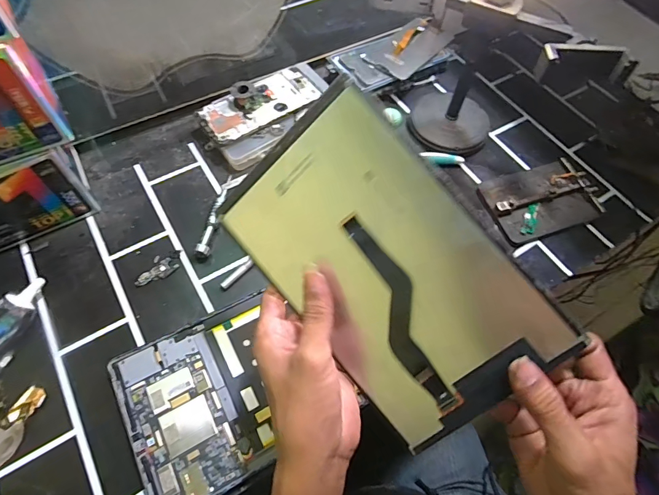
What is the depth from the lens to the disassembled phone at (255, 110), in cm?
50.5
